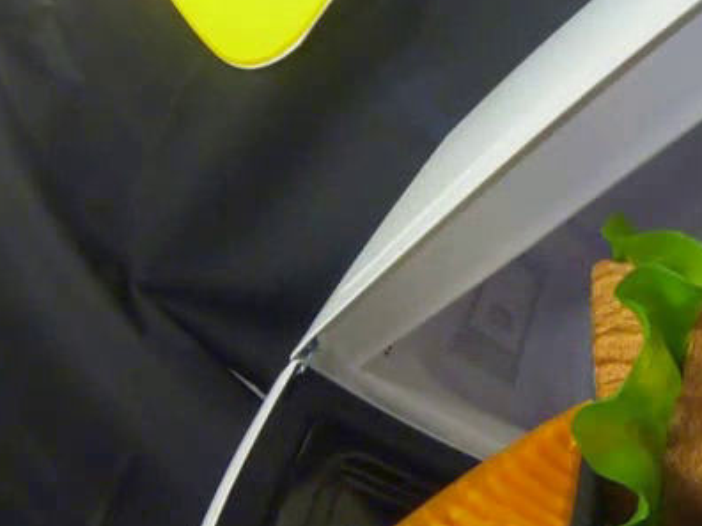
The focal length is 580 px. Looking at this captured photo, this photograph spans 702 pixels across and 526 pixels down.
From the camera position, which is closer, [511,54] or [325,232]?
[511,54]

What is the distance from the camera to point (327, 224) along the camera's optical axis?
2.273ft

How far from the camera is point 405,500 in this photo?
26.1 centimetres

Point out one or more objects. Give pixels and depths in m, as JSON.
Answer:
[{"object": "door", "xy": [263, 510], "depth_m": 0.215}, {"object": "sandwich", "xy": [667, 406], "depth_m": 0.106}]

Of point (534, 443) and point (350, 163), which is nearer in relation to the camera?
point (534, 443)

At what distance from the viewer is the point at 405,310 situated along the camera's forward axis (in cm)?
22.8

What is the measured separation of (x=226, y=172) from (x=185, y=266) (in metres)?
0.223

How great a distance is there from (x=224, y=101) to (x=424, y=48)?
0.943 feet

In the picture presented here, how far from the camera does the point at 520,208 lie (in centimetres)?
16.5

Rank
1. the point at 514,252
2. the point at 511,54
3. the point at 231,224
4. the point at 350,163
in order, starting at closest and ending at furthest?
the point at 514,252, the point at 511,54, the point at 350,163, the point at 231,224

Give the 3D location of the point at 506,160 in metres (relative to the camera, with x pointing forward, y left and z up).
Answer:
(0.155, -0.044, 0.033)

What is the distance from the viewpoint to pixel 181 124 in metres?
0.736

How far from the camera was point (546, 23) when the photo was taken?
42.4cm

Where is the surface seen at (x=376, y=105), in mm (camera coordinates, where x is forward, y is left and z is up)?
(561, -20, 175)

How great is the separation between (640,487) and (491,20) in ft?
1.509

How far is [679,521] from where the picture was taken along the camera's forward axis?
9.6cm

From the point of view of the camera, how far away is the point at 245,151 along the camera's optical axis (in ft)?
2.282
